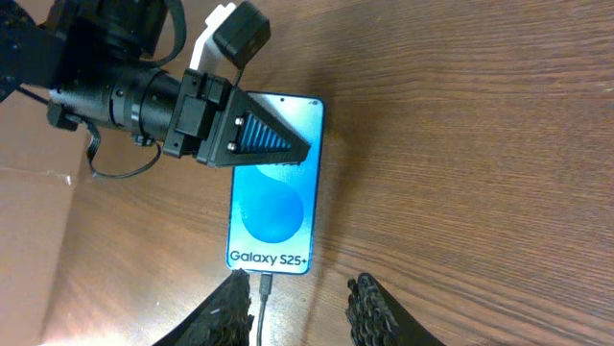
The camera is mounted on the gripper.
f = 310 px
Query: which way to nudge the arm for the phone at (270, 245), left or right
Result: left
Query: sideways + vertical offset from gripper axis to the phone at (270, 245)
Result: left by 0.031 m, down by 0.103 m
